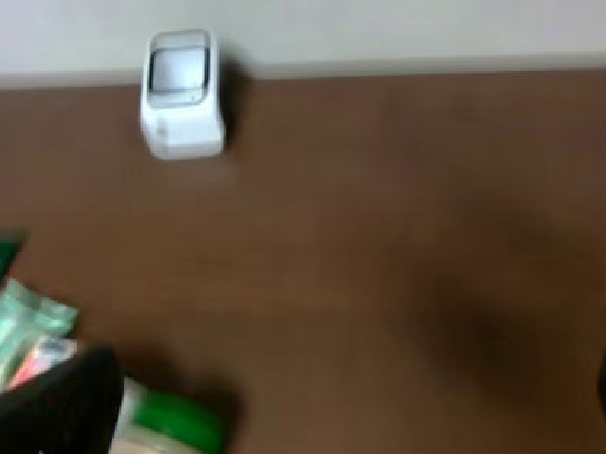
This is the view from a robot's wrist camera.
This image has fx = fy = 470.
Input: After mirroring the image top-to-bottom, on which side of the gripper, left or right, would the green-lidded jar at (171, 441) sit?
Output: Left
Input: With pixel x growing to the right, is the x of the green packet at (25, 317) minus the x of the green-lidded jar at (171, 441) negative or positive?
Output: Negative
Input: Could the gripper sweep through the whole left half of the photo and hit the green packet at (25, 317)?
Output: Yes
